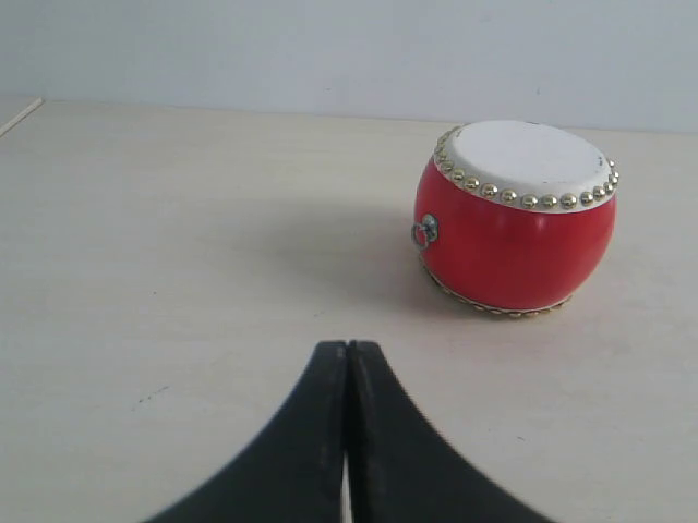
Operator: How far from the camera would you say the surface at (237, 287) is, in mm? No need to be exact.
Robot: 407
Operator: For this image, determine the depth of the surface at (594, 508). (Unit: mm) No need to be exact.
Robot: 280
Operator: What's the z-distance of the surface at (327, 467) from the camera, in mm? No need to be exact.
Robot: 70
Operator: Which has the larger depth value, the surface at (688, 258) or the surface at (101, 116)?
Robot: surface at (101, 116)
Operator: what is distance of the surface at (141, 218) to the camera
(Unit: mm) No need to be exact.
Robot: 478
